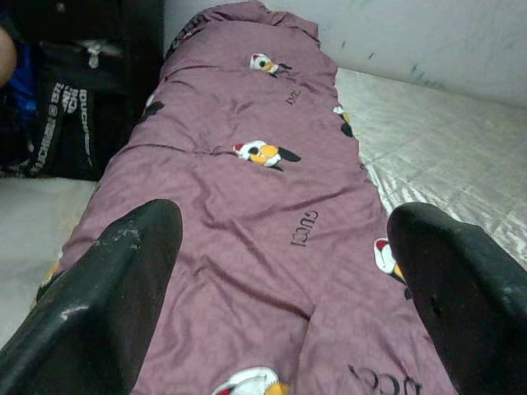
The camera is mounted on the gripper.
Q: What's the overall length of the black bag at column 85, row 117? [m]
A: Approximately 0.38 m
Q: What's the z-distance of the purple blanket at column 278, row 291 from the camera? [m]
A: Approximately 0.43 m
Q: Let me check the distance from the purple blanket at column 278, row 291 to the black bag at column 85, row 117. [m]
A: Approximately 0.84 m
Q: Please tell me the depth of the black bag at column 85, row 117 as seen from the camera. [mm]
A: Approximately 967 mm
